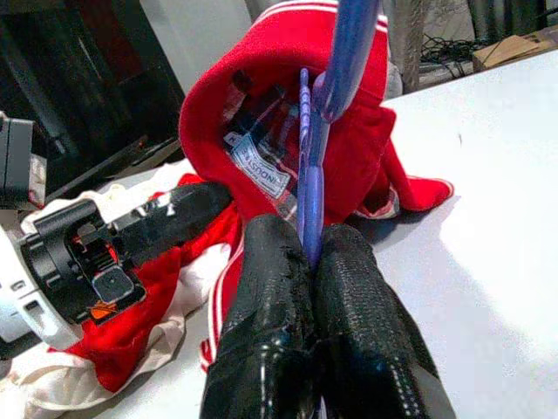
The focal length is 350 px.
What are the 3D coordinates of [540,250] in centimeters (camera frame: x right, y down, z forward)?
(17.6, 2.8, 23.3)

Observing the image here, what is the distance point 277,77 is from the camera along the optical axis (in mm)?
207

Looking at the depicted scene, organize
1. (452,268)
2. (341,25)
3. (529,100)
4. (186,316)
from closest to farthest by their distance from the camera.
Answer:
(341,25)
(452,268)
(186,316)
(529,100)

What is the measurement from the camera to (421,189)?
313 millimetres

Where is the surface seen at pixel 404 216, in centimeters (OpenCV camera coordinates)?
(11.7, 0.8, 32.2)

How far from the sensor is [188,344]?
0.953 feet

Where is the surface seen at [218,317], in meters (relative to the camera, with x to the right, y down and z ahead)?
(-0.037, 0.070, 0.227)

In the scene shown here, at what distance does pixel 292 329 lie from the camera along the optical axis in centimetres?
5.8

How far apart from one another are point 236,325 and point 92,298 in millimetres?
159

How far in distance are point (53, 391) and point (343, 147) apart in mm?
271

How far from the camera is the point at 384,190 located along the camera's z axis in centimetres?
27.5

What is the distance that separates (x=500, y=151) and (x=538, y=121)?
0.234 ft

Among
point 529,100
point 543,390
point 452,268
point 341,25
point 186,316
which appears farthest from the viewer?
point 529,100

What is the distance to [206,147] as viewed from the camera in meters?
0.232

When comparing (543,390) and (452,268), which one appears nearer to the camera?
(543,390)

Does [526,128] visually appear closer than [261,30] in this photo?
No

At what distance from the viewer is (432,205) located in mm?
311

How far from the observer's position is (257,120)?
0.764ft

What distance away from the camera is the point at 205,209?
0.694 feet

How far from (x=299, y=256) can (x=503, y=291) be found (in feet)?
0.659

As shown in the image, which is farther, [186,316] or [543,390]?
[186,316]

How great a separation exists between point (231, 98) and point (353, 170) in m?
0.093

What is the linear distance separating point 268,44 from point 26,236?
164mm
